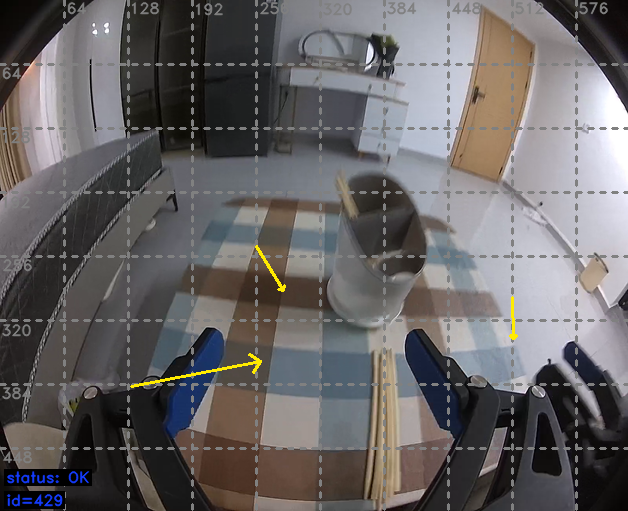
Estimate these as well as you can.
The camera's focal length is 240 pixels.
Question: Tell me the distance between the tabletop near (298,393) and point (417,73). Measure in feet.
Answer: About 8.3 feet, straight-line.

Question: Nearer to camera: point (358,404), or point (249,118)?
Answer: Closer: point (358,404)

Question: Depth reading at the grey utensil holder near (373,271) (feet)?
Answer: Maybe 0.8 feet.

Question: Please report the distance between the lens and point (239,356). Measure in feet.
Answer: Looks like 0.9 feet.

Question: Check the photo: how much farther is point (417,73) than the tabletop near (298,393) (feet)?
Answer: It's 4.2 feet deeper.

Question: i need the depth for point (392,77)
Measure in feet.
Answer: Roughly 5.3 feet.

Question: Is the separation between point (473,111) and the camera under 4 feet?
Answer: no

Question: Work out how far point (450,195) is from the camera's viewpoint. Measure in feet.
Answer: 5.3 feet.

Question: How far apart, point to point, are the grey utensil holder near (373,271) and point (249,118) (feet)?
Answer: Roughly 5.5 feet.

